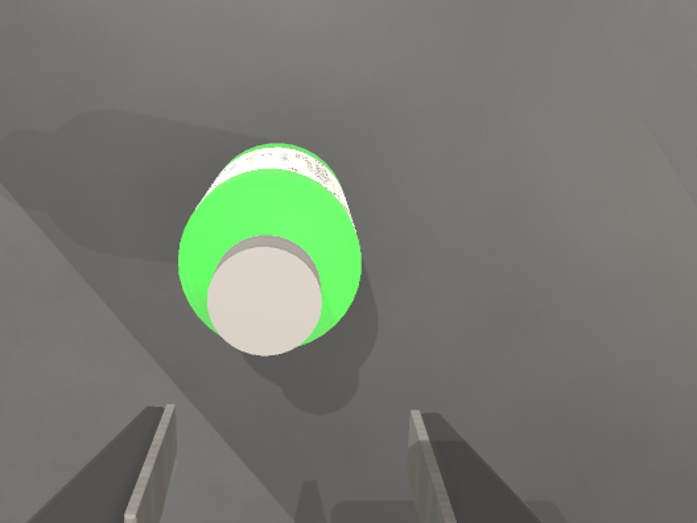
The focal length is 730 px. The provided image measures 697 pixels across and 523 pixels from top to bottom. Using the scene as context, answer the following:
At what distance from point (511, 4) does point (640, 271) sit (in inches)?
4.84

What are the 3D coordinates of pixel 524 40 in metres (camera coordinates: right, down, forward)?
(0.067, -0.085, 0.288)

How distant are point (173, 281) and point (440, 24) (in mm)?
149

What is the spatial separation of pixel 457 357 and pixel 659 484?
115 mm

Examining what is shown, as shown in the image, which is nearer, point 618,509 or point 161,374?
point 161,374

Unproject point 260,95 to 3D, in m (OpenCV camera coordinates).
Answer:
(-0.035, -0.065, 0.286)

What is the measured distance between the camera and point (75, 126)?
11.20 inches

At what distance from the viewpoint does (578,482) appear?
0.343 meters

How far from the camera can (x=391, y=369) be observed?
32.2 centimetres

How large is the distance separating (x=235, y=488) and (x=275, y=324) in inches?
6.80

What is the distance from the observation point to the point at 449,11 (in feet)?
0.928

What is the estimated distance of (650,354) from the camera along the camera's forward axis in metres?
0.327

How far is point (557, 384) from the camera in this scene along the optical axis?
32.9 cm

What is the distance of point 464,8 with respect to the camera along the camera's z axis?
0.928 ft

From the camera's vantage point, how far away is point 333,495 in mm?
337
